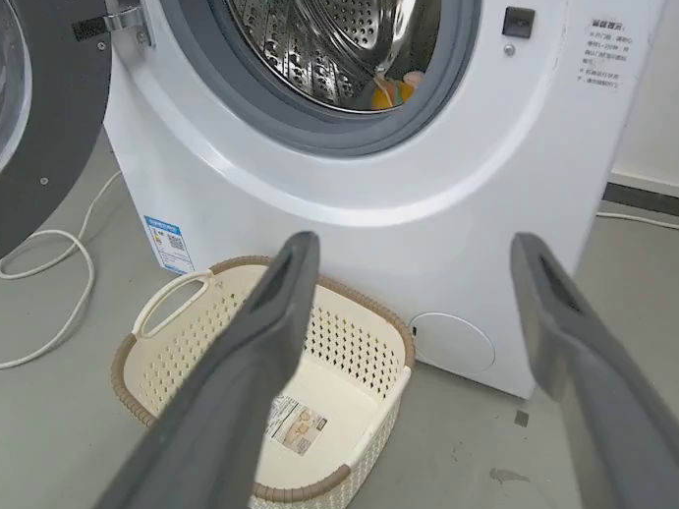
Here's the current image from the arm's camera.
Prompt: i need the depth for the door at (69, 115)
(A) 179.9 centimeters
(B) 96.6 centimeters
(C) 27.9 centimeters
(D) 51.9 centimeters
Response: D

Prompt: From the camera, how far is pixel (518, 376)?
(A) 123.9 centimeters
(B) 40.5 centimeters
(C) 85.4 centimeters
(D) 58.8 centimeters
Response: D

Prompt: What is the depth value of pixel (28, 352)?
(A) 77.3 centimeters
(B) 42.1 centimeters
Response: A

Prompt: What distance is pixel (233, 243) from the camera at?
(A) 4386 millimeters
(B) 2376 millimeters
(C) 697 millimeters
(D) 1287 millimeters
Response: C

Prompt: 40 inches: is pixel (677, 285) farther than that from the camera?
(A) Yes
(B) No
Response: B

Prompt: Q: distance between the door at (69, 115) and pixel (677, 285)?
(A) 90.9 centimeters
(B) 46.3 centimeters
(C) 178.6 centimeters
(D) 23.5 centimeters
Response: A

